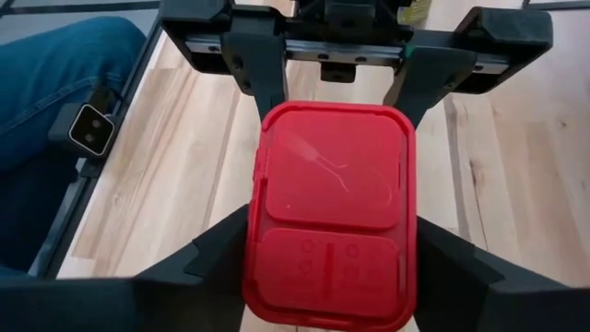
Am I, at my fingertips, closer than 1 centimetre to the red-topped tin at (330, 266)?
no

